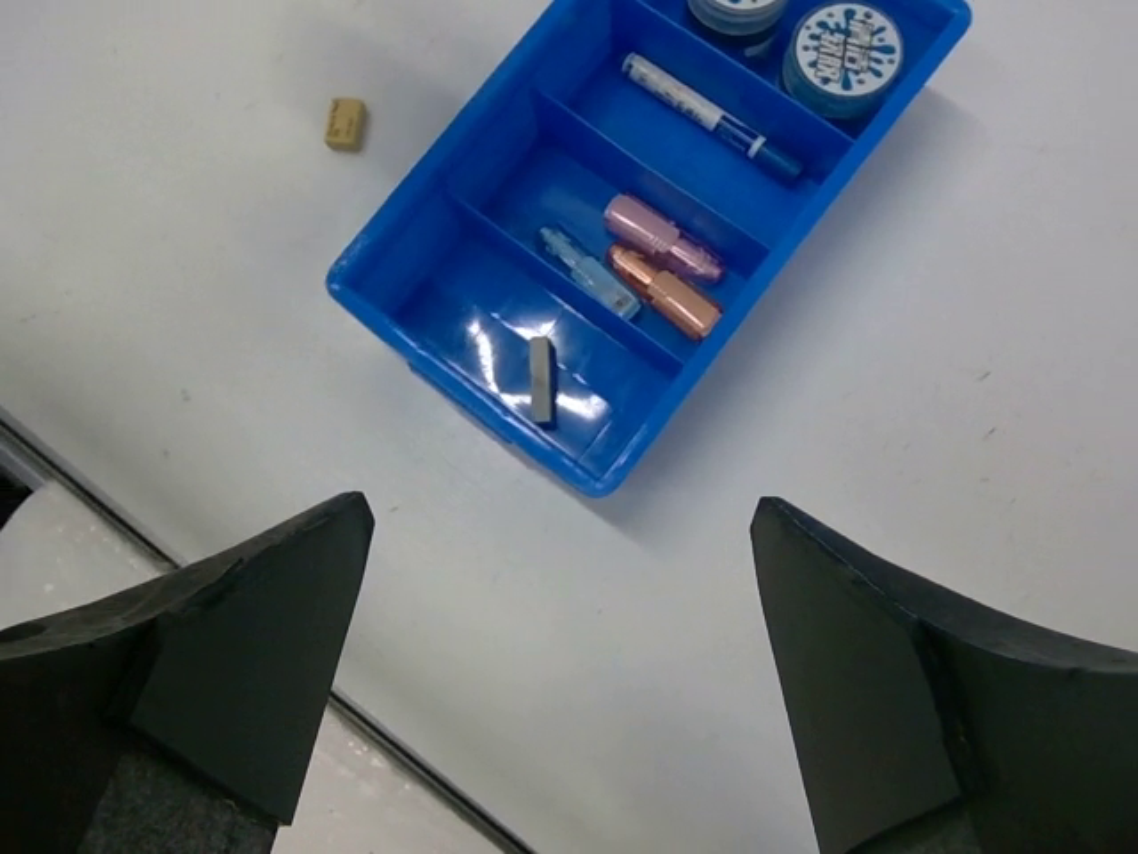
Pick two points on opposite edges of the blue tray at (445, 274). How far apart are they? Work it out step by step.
Real span ≈ 19.3 cm
Edge pixels: (512, 53), (785, 261)
Span in pixels = √((785 - 512)² + (261 - 53)²) = 343 px
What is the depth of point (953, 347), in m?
0.442
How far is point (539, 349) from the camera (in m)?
0.437
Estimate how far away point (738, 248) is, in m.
0.415
